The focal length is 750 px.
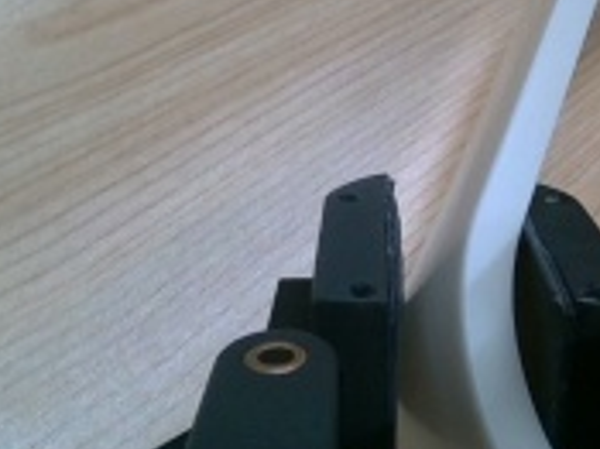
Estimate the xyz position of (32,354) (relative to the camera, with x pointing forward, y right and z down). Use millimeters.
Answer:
(117, -40, 19)

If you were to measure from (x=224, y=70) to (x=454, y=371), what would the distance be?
0.300 ft

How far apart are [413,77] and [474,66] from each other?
0.017 m

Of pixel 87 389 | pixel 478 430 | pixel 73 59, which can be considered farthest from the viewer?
pixel 73 59

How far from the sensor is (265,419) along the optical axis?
0.064 m

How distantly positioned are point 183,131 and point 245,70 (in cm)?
2.0

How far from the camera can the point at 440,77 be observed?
0.162 m

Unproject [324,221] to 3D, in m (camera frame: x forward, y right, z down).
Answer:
(0.093, 0.003, 0.000)

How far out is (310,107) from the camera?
15.0 cm

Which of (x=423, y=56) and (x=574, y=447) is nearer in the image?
(x=574, y=447)

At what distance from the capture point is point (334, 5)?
16.6 centimetres

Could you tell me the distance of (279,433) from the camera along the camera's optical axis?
6.2 centimetres

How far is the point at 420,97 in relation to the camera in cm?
15.8

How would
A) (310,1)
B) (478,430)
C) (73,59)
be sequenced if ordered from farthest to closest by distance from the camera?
(310,1) → (73,59) → (478,430)

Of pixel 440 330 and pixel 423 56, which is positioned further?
pixel 423 56

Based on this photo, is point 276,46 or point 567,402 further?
point 276,46

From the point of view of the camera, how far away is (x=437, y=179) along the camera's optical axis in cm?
14.8

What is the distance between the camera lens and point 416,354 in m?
0.087

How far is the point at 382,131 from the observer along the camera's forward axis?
15.1 centimetres

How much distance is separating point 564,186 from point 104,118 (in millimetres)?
93

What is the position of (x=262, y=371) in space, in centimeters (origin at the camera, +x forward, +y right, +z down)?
(7.0, -0.3, 1.4)

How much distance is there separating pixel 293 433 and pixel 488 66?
0.412 ft

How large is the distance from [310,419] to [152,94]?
9.6 cm
